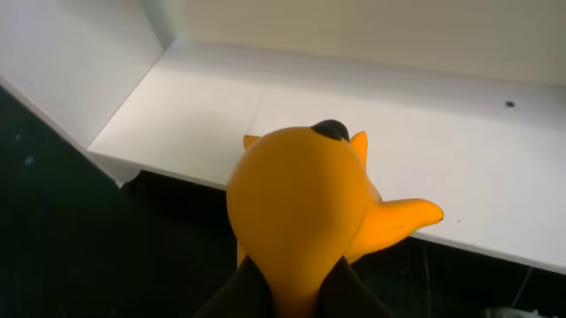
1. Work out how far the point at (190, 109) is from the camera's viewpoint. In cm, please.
33.1
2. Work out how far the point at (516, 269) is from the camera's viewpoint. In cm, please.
29.3
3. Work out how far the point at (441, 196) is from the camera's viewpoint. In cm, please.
24.4
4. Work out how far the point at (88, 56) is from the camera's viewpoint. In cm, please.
28.3
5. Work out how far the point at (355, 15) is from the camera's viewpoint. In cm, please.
30.0
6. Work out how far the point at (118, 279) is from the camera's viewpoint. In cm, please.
31.6
